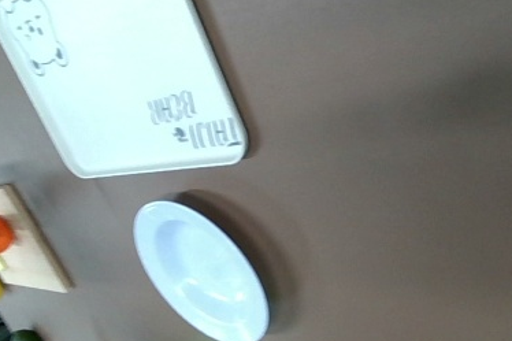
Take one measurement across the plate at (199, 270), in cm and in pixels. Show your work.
Physical size ≈ 22.0 cm
Edges: (139, 210), (263, 334)
Size in the image = √((263 − 139)² + (334 − 210)²) = 175 px
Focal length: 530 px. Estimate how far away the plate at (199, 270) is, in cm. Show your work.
Depth = focal length × physical size ÷ size in the image = 530 × 22.0 ÷ 175 = 66.6 cm
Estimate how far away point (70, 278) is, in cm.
103.2
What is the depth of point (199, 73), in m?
0.535
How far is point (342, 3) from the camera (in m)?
0.409
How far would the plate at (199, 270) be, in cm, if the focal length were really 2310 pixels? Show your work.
Depth = focal length × physical size ÷ size in the image = 2310 × 22.0 ÷ 175 = 290.4 cm
